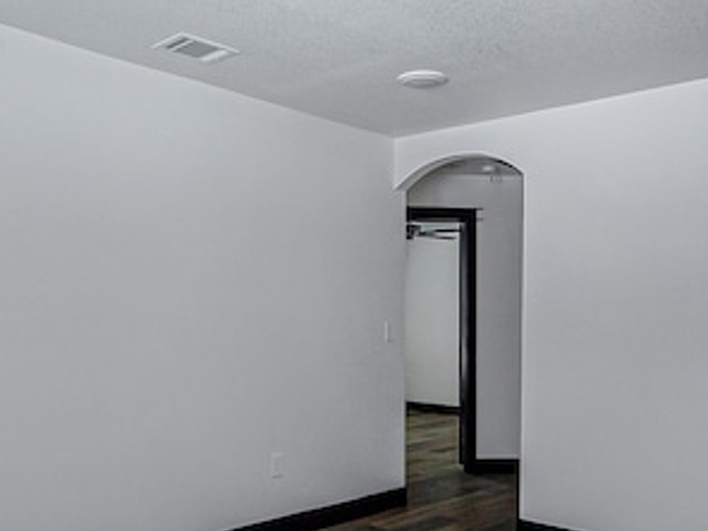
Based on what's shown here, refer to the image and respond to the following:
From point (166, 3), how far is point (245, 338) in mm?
1890

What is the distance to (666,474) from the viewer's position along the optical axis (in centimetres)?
386

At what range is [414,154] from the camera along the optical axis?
513 centimetres

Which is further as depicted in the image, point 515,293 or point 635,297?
point 515,293

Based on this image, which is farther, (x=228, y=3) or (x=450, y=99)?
(x=450, y=99)

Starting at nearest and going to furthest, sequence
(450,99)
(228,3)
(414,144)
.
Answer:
(228,3) < (450,99) < (414,144)

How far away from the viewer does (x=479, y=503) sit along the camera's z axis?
517cm

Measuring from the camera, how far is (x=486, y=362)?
6.29 meters

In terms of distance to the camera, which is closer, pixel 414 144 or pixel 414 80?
pixel 414 80

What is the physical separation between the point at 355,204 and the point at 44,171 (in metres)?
2.10

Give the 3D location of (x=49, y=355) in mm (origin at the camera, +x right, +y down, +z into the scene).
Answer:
(-1384, 412, 3323)

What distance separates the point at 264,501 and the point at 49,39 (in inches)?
106

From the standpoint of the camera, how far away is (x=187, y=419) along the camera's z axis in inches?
153

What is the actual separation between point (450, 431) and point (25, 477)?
222 inches

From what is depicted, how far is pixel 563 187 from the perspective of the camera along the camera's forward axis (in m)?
4.39

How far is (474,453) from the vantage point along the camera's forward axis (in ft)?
20.4

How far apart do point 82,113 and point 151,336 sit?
3.69ft

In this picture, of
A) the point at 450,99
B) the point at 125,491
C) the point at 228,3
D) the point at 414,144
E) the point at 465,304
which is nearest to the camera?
the point at 228,3

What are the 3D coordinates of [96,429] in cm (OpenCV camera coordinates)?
(-123, 79, 348)

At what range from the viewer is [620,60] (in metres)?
3.59

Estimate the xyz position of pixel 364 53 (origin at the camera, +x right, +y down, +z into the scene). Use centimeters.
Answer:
(5, -98, 353)

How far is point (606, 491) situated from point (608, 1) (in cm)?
259

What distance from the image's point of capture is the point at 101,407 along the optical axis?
3.51 m
